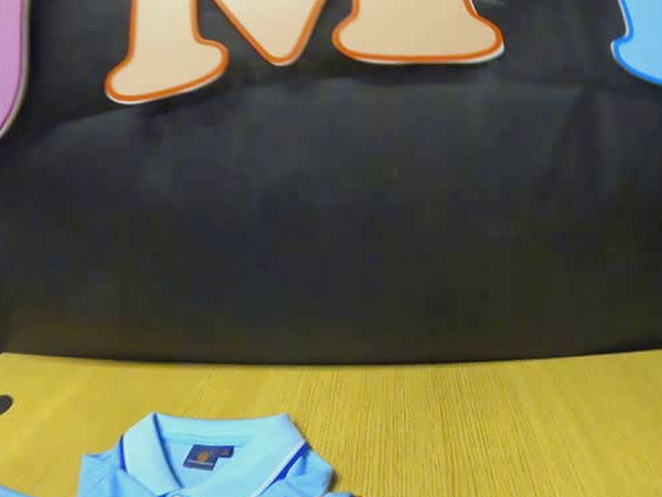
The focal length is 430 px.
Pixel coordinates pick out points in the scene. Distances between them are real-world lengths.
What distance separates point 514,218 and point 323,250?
184 millimetres

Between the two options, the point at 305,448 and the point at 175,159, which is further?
the point at 175,159

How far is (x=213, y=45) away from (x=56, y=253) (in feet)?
0.989

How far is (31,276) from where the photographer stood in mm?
420

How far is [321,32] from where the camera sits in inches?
13.05

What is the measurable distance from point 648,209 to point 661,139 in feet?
0.294

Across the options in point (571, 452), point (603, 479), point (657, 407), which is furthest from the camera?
point (657, 407)

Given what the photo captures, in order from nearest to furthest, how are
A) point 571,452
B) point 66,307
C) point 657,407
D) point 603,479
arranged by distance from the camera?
point 603,479 < point 571,452 < point 657,407 < point 66,307

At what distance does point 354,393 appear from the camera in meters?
0.395

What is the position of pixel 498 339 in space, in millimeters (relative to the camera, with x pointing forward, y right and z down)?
(415, 180, 105)

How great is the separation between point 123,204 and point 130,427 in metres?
0.247

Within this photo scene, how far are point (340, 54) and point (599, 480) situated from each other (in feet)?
1.490

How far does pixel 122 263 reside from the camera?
0.410 metres

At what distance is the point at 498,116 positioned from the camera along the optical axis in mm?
343

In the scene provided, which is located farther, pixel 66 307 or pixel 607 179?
pixel 66 307

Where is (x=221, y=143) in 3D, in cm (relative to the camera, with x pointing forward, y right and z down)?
(36.4, -9.8, -11.1)

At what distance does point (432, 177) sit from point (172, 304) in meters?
0.300

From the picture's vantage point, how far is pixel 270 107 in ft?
1.158

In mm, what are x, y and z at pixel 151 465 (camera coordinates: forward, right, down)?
(286, -155, 200)

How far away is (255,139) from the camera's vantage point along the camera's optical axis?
0.362m

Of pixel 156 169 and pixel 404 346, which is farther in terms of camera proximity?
pixel 404 346

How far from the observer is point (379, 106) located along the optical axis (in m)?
0.349

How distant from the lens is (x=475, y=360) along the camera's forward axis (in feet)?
1.407
